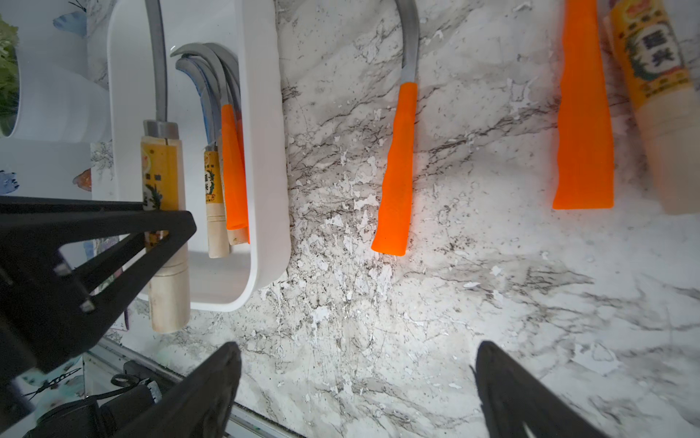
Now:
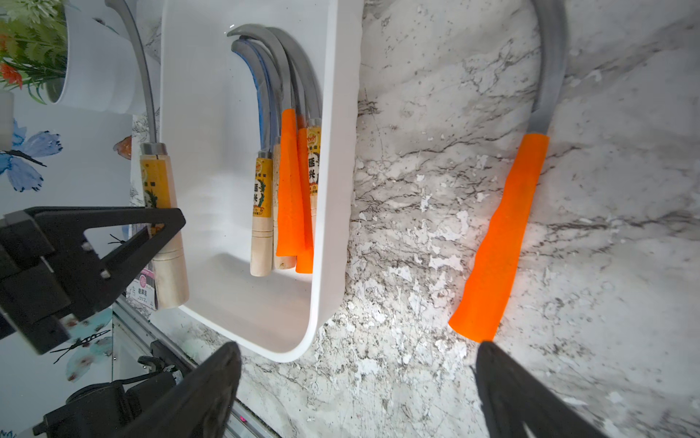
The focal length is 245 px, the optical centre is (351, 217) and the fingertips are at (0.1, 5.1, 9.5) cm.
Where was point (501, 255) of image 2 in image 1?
[399, 182]
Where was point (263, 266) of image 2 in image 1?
[220, 248]
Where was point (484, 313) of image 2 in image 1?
[393, 230]
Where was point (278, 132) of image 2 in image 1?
[220, 126]
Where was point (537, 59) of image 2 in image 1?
[401, 30]
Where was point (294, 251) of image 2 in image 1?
[241, 221]
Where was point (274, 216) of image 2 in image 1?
[223, 199]
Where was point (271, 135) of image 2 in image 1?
[215, 130]
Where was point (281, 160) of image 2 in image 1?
[223, 148]
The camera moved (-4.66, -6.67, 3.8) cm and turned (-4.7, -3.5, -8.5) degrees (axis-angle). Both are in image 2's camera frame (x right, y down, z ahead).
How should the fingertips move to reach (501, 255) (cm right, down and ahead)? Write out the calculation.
Match in image 1: (399, 182)
Lens distortion: small
Corrected for the turn = (399, 182) rotated by (4.7, 3.5, 8.5) degrees = (422, 169)
Parallax in y = 169 - 255 = -86 px
Pixels from centre = 169 - 217 = -48 px
Depth = (focal length · move down - pixels from centre · move ahead) / parallax = (245 · (-6.67) - (-48) · 3.8) / (-86) = (-1634.15 - (-182.4)) / (-86) = -1451.75 / (-86) = 16.9 cm
Right of the camera = (x - centre x) · depth / focal length = (501 - 351) · 16.9 / 245 = 10.3 cm
Down from the camera = (y - centre y) · depth / focal length = (255 - 217) · 16.9 / 245 = 2.6 cm
Offset = (right, down, depth) - fingertips = (10.3, 2.6, 16.9) - (0.1, 5.1, 9.5) = (10.2, -2.5, 7.4) cm
Between the fingers? no
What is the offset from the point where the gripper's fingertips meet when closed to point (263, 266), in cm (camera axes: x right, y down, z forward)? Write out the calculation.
Match in image 1: (220, 248)
Lens distortion: small
Corrected for the turn = (220, 248) rotated by (4.7, 3.5, 8.5) degrees = (238, 209)
Parallax in y = 209 - 266 = -57 px
Pixels from centre = 209 - 217 = -8 px
Depth = (focal length · move down - pixels from centre · move ahead) / parallax = (245 · (-6.67) - (-8) · 3.8) / (-57) = (-1634.15 - (-30.4)) / (-57) = -1603.75 / (-57) = 28.1 cm
Right of the camera ≈ -10.2 cm
Down from the camera ≈ 5.3 cm
Offset = (right, down, depth) - fingertips = (-10.2, 5.3, 28.1) - (0.1, 5.1, 9.5) = (-10.3, 0.2, 18.6) cm
Between the fingers? no
